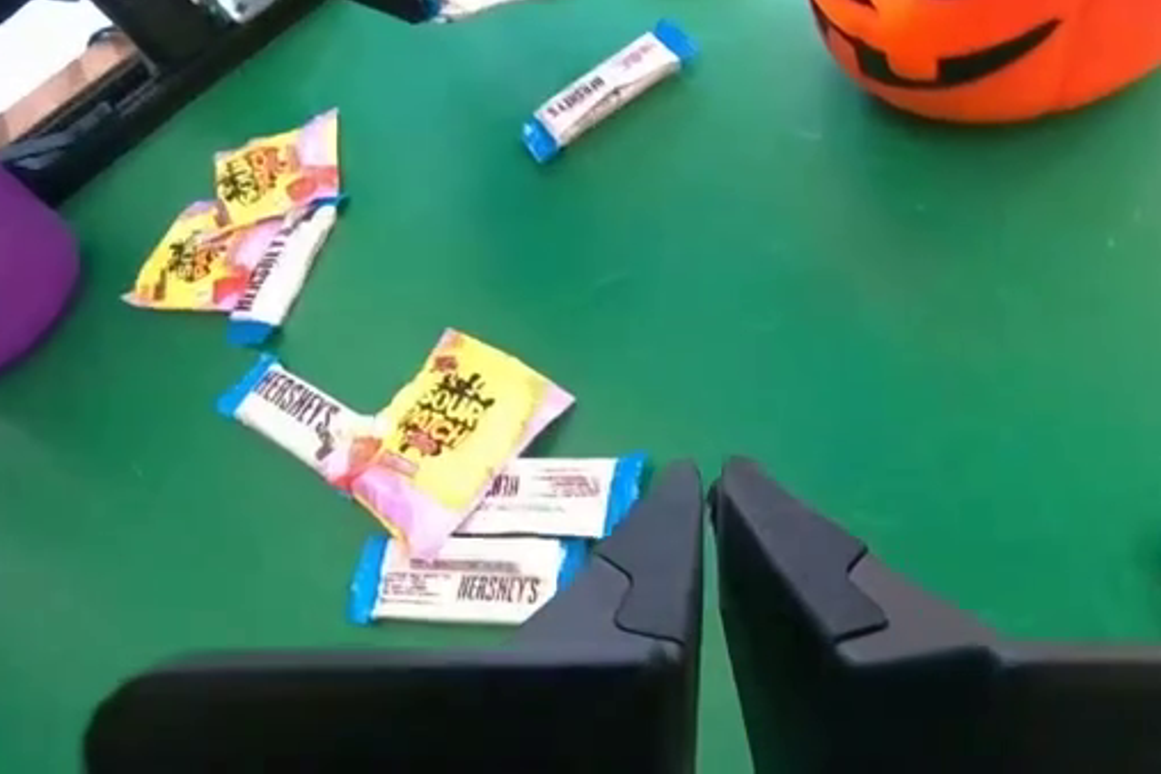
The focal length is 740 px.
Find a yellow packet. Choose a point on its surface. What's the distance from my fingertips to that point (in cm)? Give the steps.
Where the fingertips would meet: at (713, 487), depth ~ 10.9 cm
Yellow packet: at (275, 175), depth ~ 41.4 cm
Ahead = object depth - fingertip depth = 41.4 - 10.9 = 30.5 cm
Right of the fingertips ~ -21.6 cm
Down from the fingertips ~ -12.3 cm
Straight-line distance = sqrt(ahead**2 + right**2 + down**2) = sqrt(30.5**2 + (-21.6)**2 + (-12.3)**2) = 39.3 cm
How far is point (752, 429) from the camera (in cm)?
26.5
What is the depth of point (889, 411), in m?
0.253
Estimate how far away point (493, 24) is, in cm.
43.7
